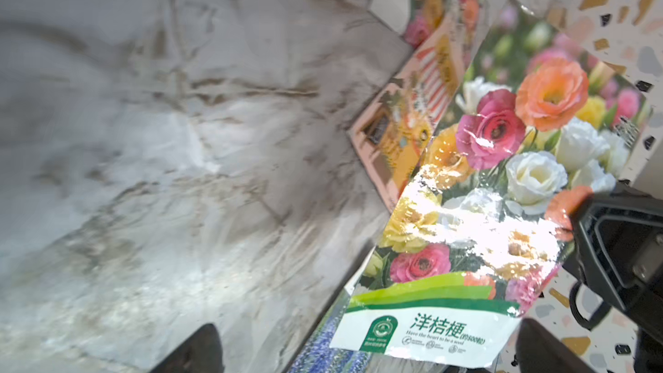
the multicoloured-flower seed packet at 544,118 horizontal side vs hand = right
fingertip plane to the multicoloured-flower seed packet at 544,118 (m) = 0.08
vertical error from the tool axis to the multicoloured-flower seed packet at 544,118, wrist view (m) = 0.04 up
